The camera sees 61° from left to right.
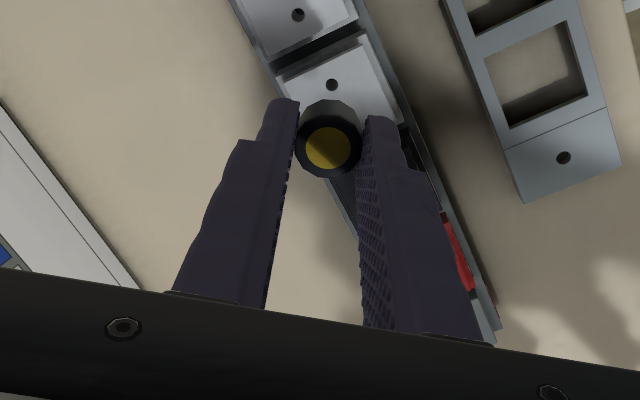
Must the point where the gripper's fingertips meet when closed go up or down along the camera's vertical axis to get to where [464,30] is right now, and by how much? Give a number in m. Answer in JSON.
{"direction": "up", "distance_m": 0.057}

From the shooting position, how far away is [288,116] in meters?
0.184

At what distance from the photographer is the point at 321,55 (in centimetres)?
24.3

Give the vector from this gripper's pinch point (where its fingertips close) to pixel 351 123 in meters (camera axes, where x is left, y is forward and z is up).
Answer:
(-0.008, -0.016, 0.003)

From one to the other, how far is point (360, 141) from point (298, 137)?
0.022 m

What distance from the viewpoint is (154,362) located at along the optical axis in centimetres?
6.7

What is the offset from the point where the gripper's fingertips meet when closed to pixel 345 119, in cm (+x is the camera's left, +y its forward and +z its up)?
(-0.6, -1.7, 0.4)

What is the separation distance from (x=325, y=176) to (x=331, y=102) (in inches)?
1.08

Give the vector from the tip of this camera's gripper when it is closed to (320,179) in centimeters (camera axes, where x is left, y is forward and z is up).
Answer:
(0.3, 10.6, -1.2)

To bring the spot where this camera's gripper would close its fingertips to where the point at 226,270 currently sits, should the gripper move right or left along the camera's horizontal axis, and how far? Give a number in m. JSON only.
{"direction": "left", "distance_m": 0.021}

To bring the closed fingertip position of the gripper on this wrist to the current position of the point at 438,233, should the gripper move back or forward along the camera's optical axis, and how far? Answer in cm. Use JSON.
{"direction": "back", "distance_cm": 7.6}

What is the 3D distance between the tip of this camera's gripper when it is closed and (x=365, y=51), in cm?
5.3

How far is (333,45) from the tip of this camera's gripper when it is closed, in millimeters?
62

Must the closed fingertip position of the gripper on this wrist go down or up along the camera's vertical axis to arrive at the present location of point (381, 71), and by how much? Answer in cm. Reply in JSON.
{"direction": "up", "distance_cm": 3.4}

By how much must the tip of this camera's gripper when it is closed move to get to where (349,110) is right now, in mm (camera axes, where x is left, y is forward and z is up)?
(-8, -5, 9)

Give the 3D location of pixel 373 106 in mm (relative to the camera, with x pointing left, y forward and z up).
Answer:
(-24, 248, 42)

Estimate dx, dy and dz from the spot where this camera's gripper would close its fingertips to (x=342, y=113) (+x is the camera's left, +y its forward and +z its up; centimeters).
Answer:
(-0.5, -1.3, 0.7)

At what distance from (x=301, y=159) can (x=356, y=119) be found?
26 mm

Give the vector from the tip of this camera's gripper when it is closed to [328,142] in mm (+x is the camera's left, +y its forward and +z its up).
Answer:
(0, -13, -3)

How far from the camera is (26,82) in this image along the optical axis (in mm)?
292
